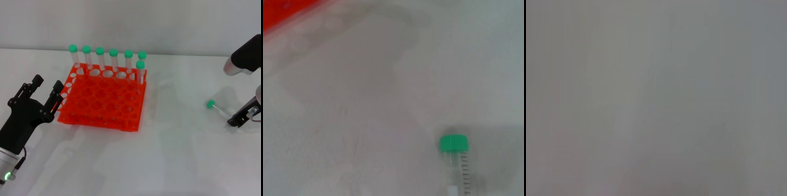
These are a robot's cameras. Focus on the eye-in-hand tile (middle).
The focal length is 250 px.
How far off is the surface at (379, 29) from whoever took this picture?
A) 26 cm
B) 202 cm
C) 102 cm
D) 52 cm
A
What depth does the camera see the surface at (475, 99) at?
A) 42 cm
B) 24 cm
B
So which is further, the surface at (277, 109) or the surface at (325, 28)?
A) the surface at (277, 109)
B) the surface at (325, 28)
B
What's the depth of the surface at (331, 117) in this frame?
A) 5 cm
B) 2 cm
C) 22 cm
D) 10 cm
C
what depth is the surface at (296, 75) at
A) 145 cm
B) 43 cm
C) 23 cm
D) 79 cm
C
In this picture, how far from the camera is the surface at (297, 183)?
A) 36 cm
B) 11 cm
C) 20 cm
C
